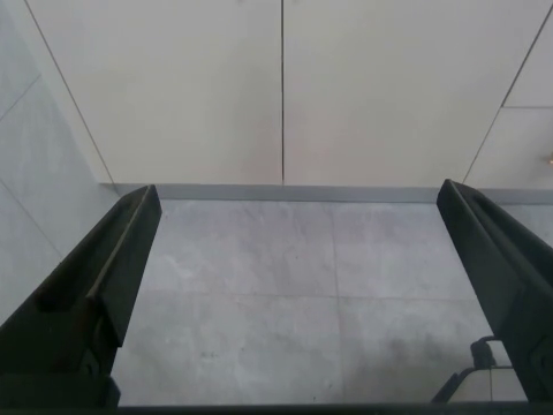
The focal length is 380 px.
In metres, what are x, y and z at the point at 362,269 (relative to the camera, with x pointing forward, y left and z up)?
(0.911, -0.210, -0.150)

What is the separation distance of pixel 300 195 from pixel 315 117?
0.315 meters

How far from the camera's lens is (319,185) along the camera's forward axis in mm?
923

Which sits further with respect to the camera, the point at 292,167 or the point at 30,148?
the point at 292,167

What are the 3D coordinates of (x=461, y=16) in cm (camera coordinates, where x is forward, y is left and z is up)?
(60.9, -30.3, 31.2)

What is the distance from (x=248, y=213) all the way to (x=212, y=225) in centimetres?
10.2

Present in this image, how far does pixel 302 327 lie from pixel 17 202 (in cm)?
60.4

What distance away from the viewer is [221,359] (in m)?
0.773

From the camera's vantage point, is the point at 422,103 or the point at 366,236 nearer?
the point at 422,103

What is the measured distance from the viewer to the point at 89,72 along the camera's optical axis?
70.4 centimetres

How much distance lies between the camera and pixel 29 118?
0.676m

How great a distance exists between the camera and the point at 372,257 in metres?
0.930

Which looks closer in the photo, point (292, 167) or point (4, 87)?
point (4, 87)

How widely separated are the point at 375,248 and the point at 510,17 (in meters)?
0.552

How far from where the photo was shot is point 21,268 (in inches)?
25.64

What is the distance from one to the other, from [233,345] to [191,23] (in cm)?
62.8

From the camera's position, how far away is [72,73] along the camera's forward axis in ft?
2.319

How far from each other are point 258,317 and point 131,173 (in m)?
0.459

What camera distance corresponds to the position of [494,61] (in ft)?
2.180

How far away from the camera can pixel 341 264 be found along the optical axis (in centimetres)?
91.9

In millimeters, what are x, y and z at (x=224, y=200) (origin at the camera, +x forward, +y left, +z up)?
(1052, 146, 22)
